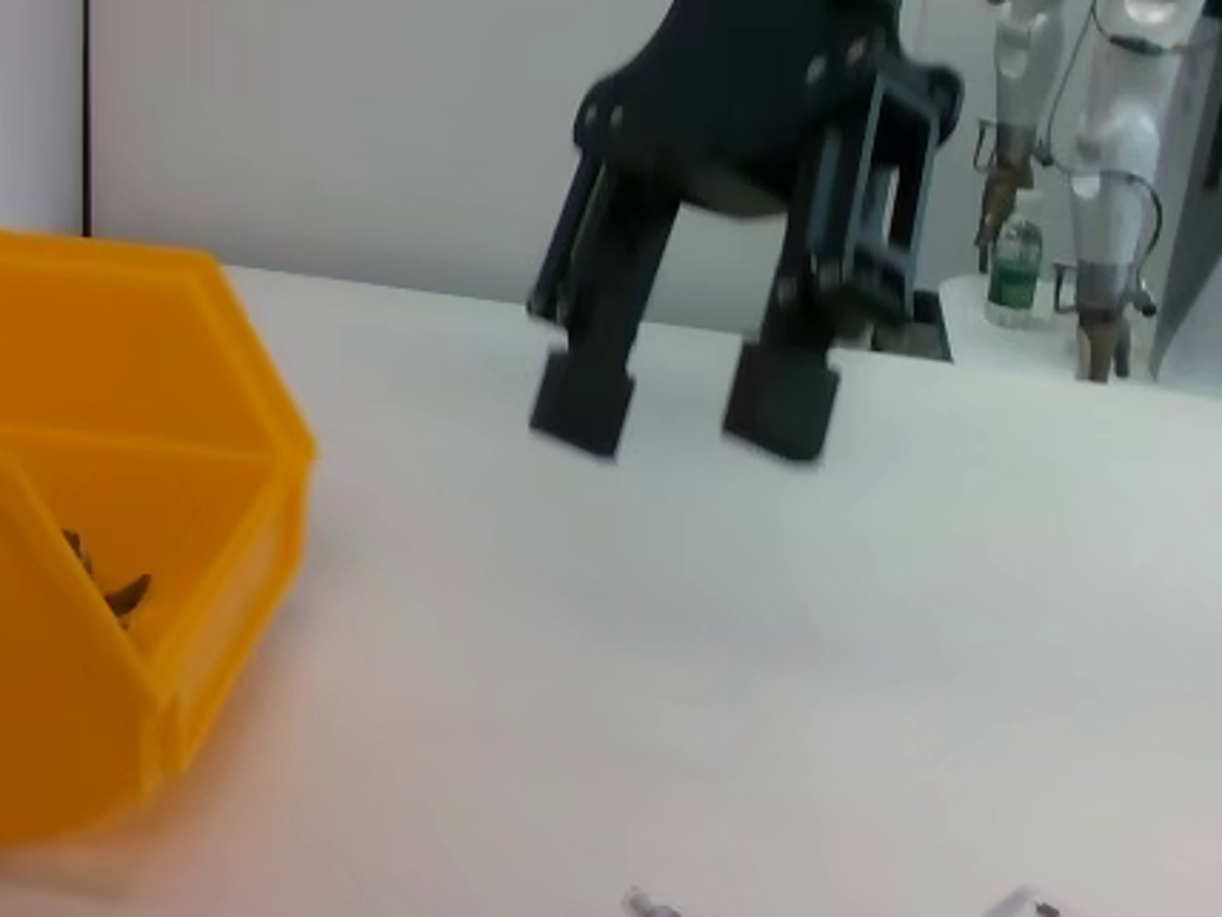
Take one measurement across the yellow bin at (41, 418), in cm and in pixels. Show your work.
True size ≈ 16.9 cm
Edges: (52, 238), (52, 832)
Apparent size = 832 − 238 = 594 px
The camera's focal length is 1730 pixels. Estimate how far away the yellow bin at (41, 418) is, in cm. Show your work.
Depth = focal length × true size ÷ apparent size = 1730 × 16.9 ÷ 594 = 49.2 cm
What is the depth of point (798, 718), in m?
0.534
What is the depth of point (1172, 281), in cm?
206.7
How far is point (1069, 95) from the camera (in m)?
1.928
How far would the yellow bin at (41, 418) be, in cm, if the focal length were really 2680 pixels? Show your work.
Depth = focal length × true size ÷ apparent size = 2680 × 16.9 ÷ 594 = 76.2 cm
